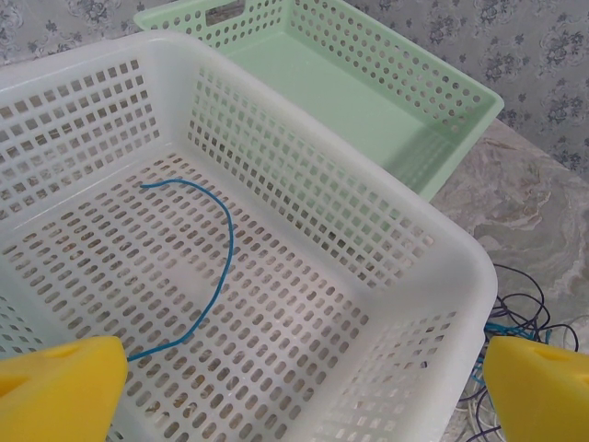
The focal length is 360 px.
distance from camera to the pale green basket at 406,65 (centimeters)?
Approximately 45.7 cm.
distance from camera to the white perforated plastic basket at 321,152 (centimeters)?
Approximately 28.4 cm.
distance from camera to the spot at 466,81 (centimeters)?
Approximately 42.4 cm.
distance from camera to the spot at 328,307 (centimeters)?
Approximately 31.1 cm.
